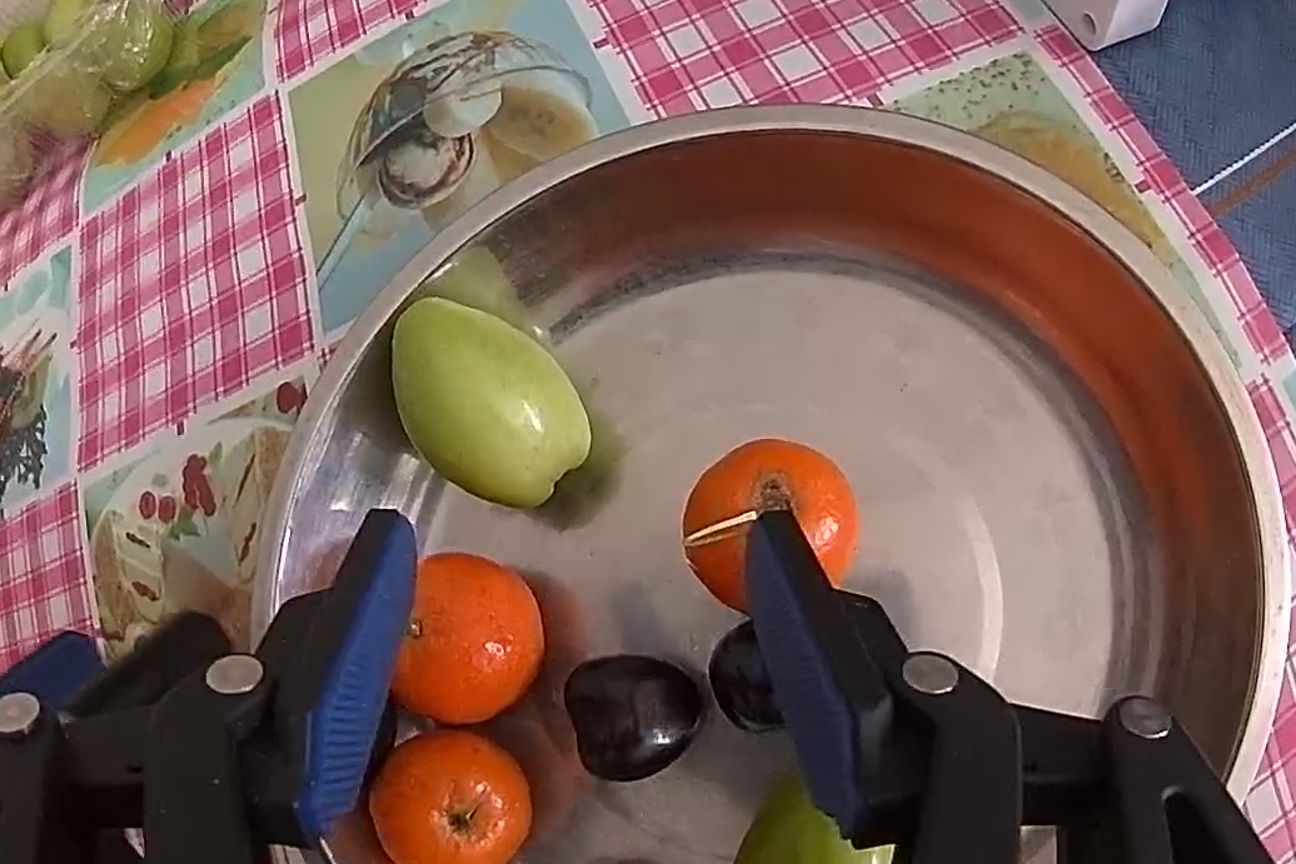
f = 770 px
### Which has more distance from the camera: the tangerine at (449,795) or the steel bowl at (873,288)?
the steel bowl

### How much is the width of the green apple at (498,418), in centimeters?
about 3.6 cm

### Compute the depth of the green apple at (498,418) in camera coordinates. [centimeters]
about 16.4 cm

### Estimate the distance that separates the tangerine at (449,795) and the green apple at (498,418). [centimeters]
about 8.4 cm

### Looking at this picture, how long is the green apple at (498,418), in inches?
about 2.0 in

